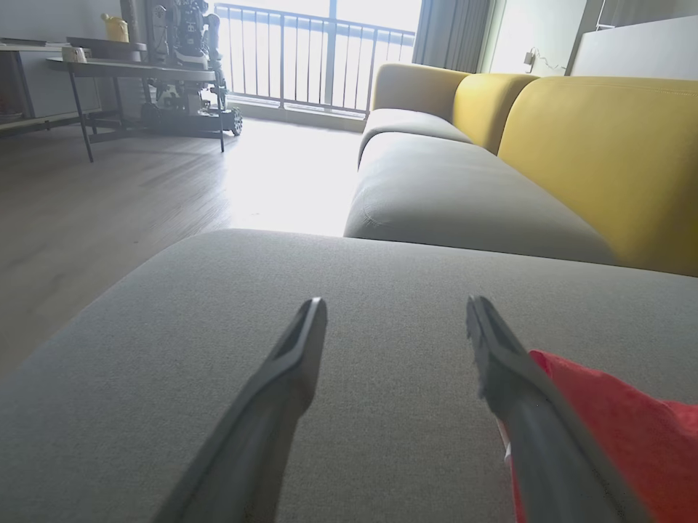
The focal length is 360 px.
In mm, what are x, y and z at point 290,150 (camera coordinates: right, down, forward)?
(-419, -810, 2702)

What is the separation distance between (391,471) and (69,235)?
1.45 metres

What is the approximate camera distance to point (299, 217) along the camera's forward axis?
5.224 feet

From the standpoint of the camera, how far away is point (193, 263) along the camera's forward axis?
43.4 centimetres

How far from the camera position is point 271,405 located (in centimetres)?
7.1

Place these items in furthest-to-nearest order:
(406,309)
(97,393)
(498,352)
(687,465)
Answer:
(406,309) → (97,393) → (687,465) → (498,352)

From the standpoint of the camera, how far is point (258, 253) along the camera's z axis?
45.3 centimetres

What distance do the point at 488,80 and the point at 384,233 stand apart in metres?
1.68

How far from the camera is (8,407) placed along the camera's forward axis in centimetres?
25.5

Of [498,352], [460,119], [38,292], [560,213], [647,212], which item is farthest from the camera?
[460,119]

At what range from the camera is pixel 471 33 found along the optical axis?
129.36 inches

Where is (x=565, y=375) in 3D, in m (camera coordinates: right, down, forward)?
(0.130, 0.069, 0.196)

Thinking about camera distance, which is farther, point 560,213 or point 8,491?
point 560,213

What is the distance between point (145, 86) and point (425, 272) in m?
3.09

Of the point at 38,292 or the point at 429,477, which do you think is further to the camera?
the point at 38,292

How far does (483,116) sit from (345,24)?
2.44 metres

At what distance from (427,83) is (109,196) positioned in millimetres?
2186

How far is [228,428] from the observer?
0.215 ft

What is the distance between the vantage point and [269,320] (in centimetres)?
32.5

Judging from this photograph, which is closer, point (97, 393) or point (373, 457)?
point (373, 457)

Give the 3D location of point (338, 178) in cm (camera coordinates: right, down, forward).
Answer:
(-5.8, -50.0, 218.4)

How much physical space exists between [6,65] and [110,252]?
4.970 feet

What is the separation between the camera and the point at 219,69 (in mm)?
2751
